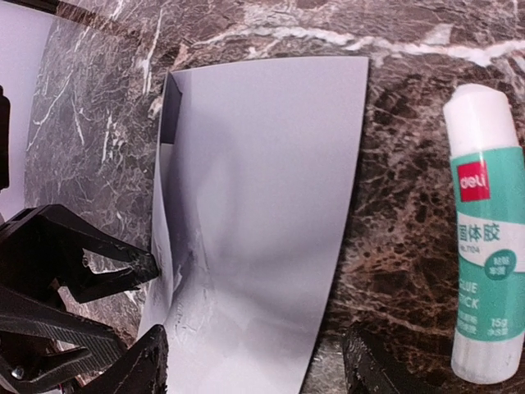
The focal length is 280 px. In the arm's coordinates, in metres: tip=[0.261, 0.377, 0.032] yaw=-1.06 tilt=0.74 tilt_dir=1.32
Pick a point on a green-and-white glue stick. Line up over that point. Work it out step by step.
Green-and-white glue stick: pixel (486, 149)
Spot straight below the gripper: (282, 322)
Error right in the picture ~ 0.072 m
Error up in the picture ~ 0.063 m
Picture right, in the arm's axes = (cos(yaw), sin(yaw)) = (cos(-1.06), sin(-1.06)) = (0.489, -0.872)
Picture up, in the arm's axes = (-sin(yaw), cos(yaw)) = (0.872, 0.489)
Move = error right * picture right + error up * picture up = 0.072 * (0.489, -0.872) + 0.063 * (0.872, 0.489) = (0.090, -0.032) m
Target = tip + move = (0.261, 0.377) + (0.090, -0.032) = (0.351, 0.345) m
Length of the move = sqrt(0.090**2 + (-0.032)**2) = 0.096 m
Lined up before the move (within 0.02 m)? 0.096 >= 0.02, so no
